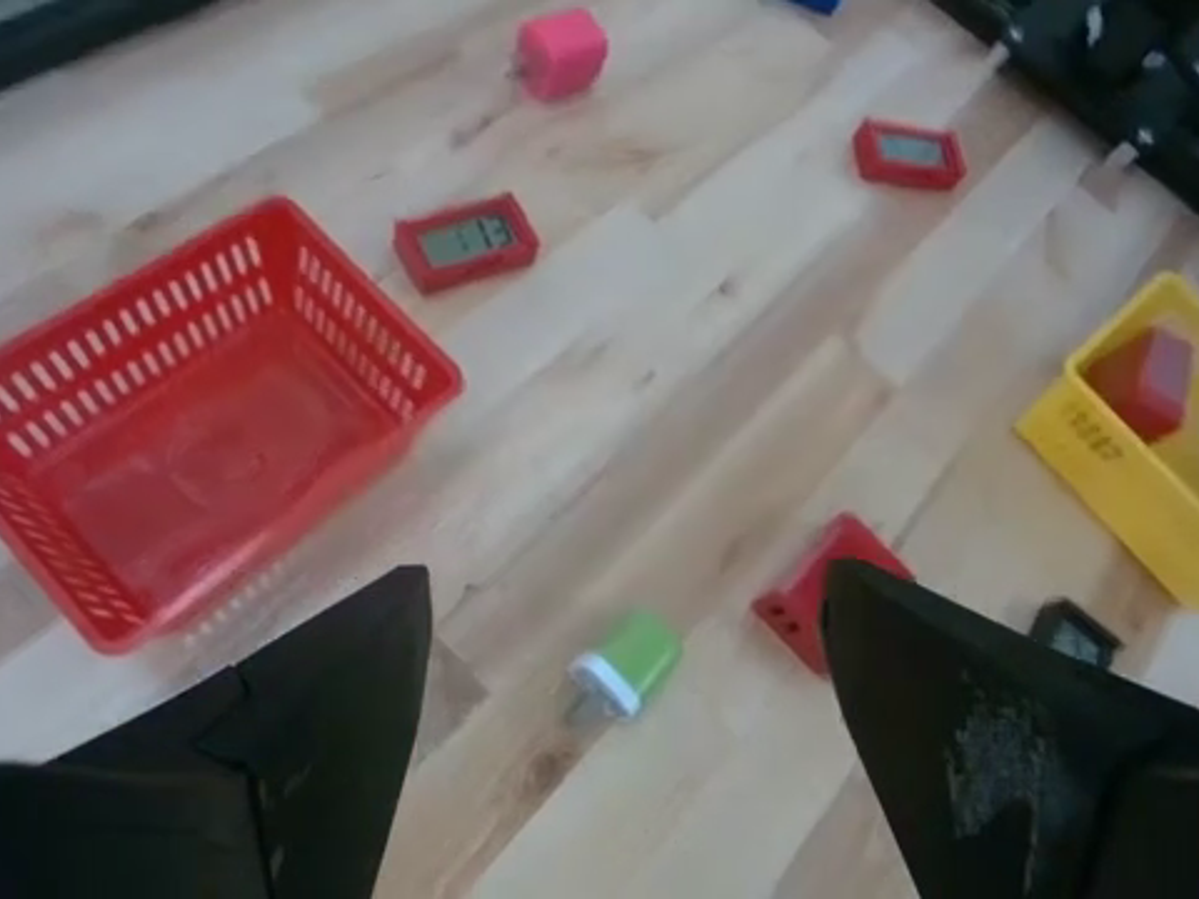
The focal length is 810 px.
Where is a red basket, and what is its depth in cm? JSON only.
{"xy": [153, 438], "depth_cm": 32.9}
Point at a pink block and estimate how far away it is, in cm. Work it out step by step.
Pixel: (560, 78)
Endpoints: (520, 66), (604, 42)
Apparent size = √((604 − 520)² + (66 − 42)²) = 87 px
Physical size ≈ 4.8 cm
Depth = focal length × physical size ÷ apparent size = 810 × 4.8 ÷ 87 = 44.7 cm
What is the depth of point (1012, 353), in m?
0.457
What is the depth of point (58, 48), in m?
0.390
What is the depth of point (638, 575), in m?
0.355
